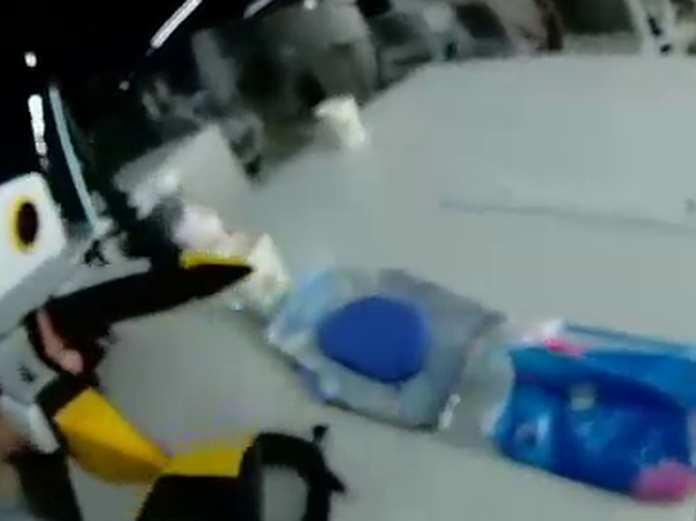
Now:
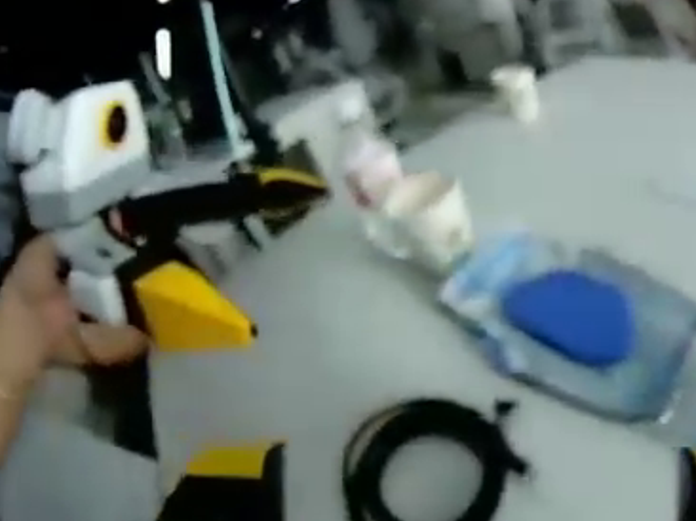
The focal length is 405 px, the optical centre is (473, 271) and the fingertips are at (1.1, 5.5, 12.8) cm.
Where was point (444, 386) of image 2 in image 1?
[273, 420]
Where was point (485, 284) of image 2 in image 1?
[303, 320]
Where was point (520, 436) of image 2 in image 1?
[336, 457]
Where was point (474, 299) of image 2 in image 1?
[293, 336]
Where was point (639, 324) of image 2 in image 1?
[429, 337]
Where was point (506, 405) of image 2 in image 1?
[321, 430]
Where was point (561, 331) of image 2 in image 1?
[362, 355]
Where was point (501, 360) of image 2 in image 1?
[317, 389]
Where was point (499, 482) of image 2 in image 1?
[325, 501]
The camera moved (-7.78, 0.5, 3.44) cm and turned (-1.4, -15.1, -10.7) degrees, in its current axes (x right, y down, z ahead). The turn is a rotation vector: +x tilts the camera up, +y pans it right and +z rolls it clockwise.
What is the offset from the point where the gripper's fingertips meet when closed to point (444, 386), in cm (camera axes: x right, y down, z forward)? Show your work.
Same point in image 1: (273, 420)
Lens distortion: too large to triangulate
Depth ~ 28.5 cm
Right of the camera ~ -2.1 cm
Down from the camera ~ 8.4 cm
Offset = (right, down, depth) - fingertips = (-2.1, 8.4, 28.5) - (1.1, 5.5, 12.8) = (-3.2, 2.9, 15.7) cm
Would closing now pinch that exact spot? no
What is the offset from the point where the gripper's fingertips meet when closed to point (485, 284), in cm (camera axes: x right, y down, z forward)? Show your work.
Same point in image 1: (303, 320)
Lens distortion: too large to triangulate
Depth ~ 34.3 cm
Right of the camera = (x - centre x) * depth / focal length = (485 - 473) * 34.3 / 405 = 1.0 cm
Down from the camera = (y - centre y) * depth / focal length = (284 - 271) * 34.3 / 405 = 1.1 cm
Offset = (right, down, depth) - fingertips = (1.0, 1.1, 34.3) - (1.1, 5.5, 12.8) = (-0.1, -4.4, 21.5) cm
Would closing now pinch that exact spot? no
